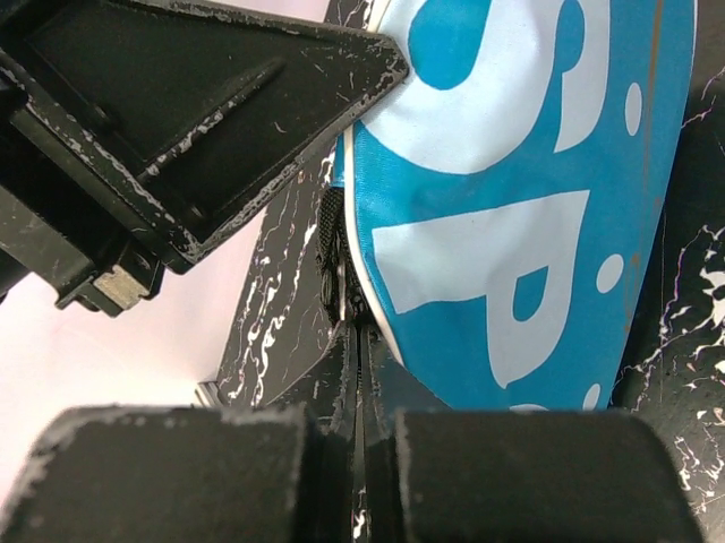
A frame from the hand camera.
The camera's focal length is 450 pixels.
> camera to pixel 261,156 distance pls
12.0 cm.
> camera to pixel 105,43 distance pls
10.2 cm.
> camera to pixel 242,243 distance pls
64.5 cm.
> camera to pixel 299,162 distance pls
12.1 cm.
